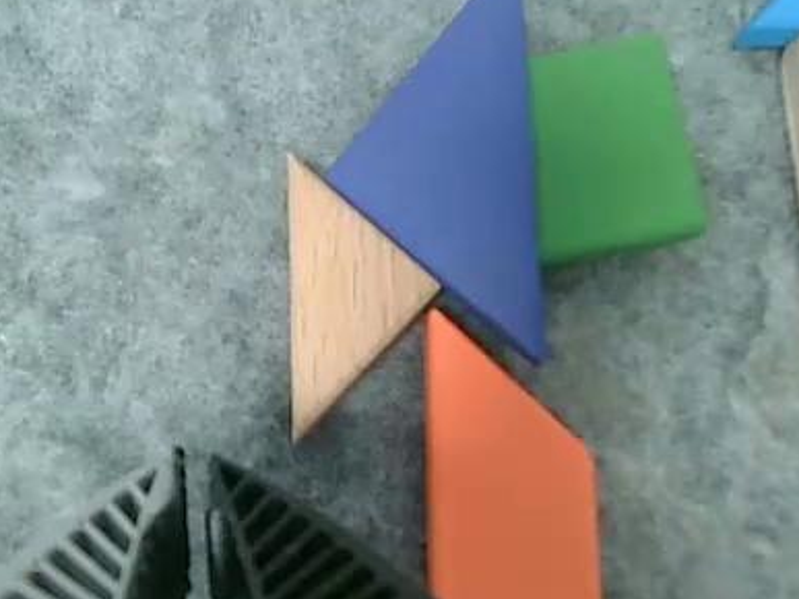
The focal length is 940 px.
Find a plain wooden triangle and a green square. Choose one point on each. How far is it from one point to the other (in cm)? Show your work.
Plain wooden triangle: pixel (349, 290), depth ≈ 13.5 cm
Green square: pixel (616, 151), depth ≈ 14.3 cm
Gap across the image ≈ 4.6 cm
Depth gap = 14.3 - 13.5 = 0.8 cm
Total distance = sqrt(gap across the image^2 + depth gap^2) = sqrt(4.6^2 + 0.8^2) = 4.7 cm
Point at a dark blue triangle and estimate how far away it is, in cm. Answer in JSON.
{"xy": [463, 155], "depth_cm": 13.6}
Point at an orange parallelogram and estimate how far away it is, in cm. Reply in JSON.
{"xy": [515, 519], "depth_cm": 12.8}
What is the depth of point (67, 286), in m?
0.145
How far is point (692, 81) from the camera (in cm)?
15.6
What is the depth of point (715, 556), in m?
0.142
